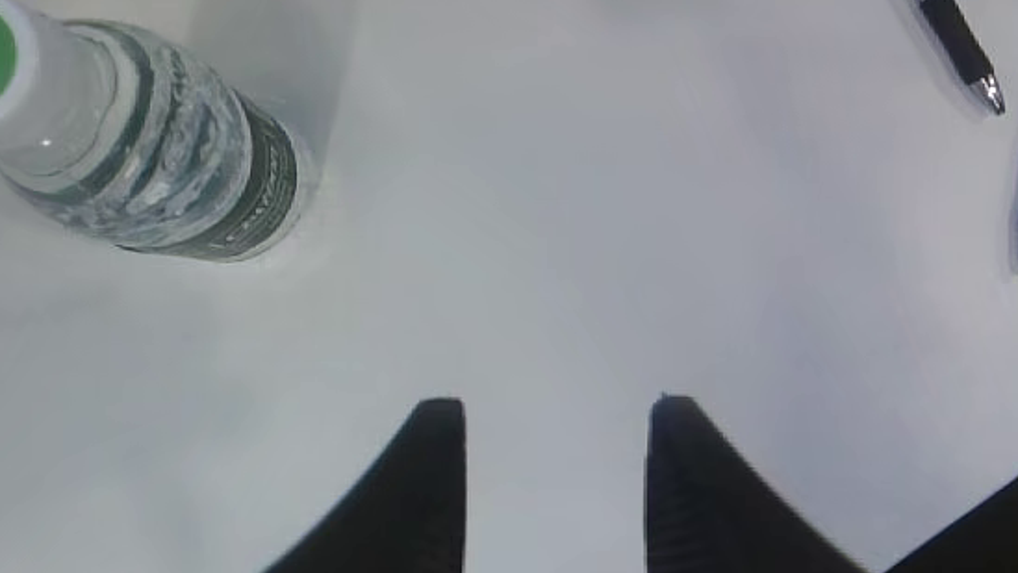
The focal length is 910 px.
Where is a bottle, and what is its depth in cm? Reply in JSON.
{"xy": [112, 128], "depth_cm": 22.6}
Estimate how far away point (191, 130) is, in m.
0.251
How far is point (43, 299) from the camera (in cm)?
36.1
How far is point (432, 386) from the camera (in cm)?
35.9
